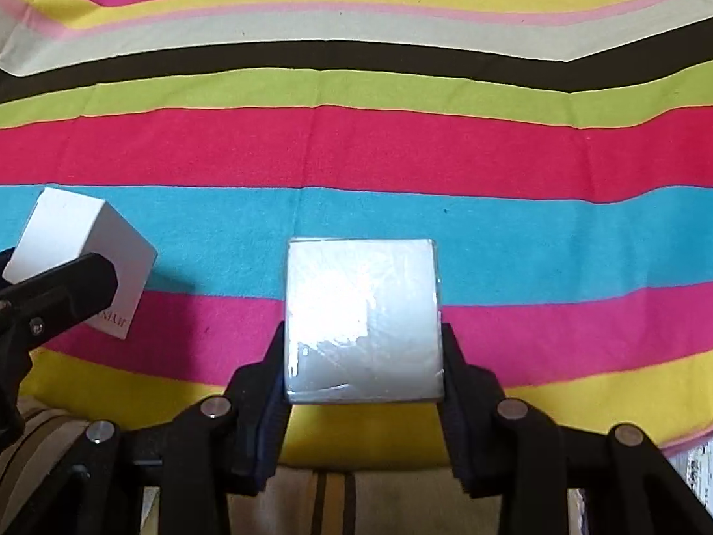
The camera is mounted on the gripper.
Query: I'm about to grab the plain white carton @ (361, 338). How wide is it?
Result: Somewhere near 3.8 cm.
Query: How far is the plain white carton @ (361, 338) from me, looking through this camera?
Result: Looks like 9.4 cm.
